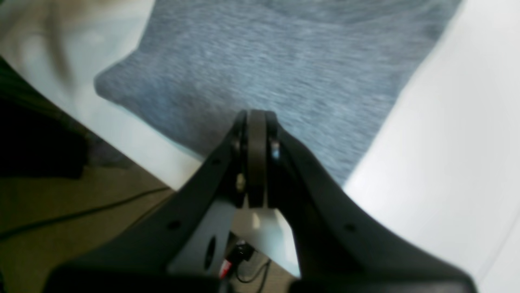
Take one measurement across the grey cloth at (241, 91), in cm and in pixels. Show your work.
Real size: about 24.3 cm
Edges: (97, 91), (399, 91)
Apparent size = 399 - 97 = 302 px
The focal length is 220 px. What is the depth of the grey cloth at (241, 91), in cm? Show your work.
Depth = focal length * real size / apparent size = 220 * 24.3 / 302 = 17.7 cm
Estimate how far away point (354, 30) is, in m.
0.16
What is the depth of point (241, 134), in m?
0.10
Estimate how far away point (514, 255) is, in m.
0.14
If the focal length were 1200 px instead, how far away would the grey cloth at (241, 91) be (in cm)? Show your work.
Depth = focal length * real size / apparent size = 1200 * 24.3 / 302 = 96.6 cm
